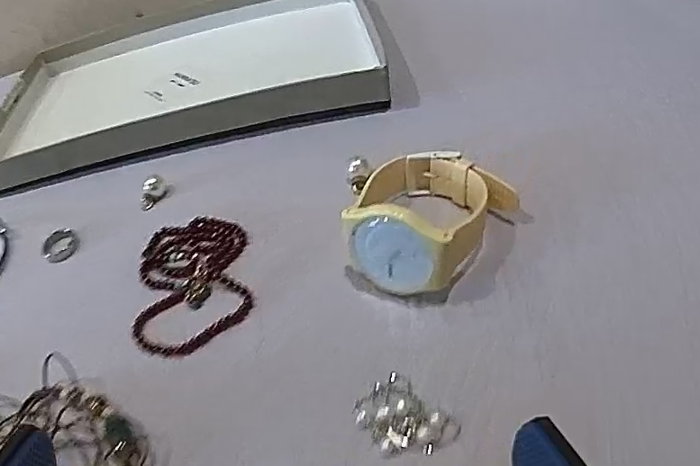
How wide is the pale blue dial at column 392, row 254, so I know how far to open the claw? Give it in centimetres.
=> About 3.6cm.
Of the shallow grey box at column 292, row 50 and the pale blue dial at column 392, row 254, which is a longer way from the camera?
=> The shallow grey box.
